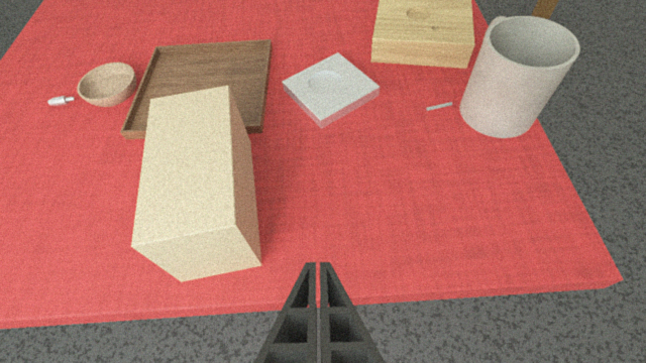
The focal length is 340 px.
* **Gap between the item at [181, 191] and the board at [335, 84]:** 7.5 cm
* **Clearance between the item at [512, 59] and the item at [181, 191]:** 24.1 cm
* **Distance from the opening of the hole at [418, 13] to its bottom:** 0.7 cm
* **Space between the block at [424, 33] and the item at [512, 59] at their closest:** 0.8 cm
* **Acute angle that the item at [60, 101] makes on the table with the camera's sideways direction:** 10°
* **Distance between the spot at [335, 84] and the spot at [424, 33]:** 12.6 cm
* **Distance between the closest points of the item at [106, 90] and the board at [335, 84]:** 19.1 cm
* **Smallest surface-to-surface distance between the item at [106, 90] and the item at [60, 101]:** 1.3 cm
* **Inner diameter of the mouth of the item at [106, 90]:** 6.6 cm
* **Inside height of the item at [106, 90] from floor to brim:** 1.4 cm
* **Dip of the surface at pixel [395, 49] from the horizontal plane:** 90°
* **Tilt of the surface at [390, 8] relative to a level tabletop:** 0°
